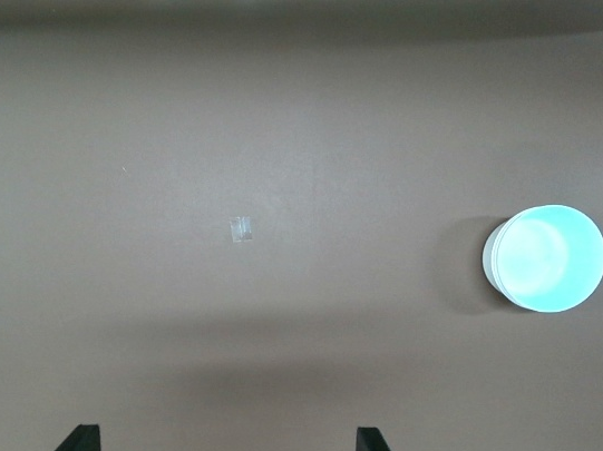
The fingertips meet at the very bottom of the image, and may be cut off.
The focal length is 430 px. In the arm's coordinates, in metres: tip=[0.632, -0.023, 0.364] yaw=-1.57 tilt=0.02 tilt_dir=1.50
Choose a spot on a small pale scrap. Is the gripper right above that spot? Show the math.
Small pale scrap: pixel (240, 225)
Spot straight below the gripper: (254, 296)
Gap right in the picture ~ -0.016 m
Gap up in the picture ~ 0.088 m
Picture right, in the arm's axes = (cos(yaw), sin(yaw)) = (cos(-1.57), sin(-1.57)) = (0.001, -1.000)
Picture up, in the arm's axes = (-sin(yaw), cos(yaw)) = (1.000, 0.001)
Move = gap right * picture right + gap up * picture up = -0.016 * (0.001, -1.000) + 0.088 * (1.000, 0.001) = (0.088, 0.016) m
New position = tip + move = (0.632, -0.023) + (0.088, 0.016) = (0.720, -0.007) m
Length of the move = sqrt(0.088**2 + 0.016**2) = 0.089 m
Lined up (within 0.02 m)? 0.089 >= 0.02, so no
